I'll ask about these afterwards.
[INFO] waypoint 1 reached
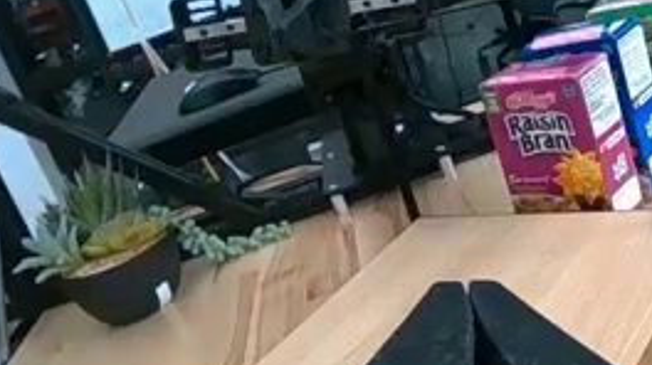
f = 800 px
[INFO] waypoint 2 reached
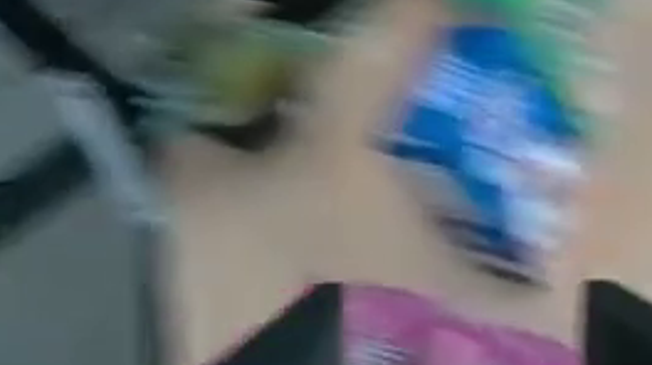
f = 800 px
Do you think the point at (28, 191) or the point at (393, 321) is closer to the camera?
The point at (393, 321)
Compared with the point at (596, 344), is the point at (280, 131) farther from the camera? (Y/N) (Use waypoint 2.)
Y
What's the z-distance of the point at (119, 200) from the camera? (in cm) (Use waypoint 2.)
73.9 cm
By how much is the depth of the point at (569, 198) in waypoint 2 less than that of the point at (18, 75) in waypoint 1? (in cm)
378.3 cm
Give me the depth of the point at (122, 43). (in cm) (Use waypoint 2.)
70.5 cm
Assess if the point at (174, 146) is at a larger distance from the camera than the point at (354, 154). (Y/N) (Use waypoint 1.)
Y
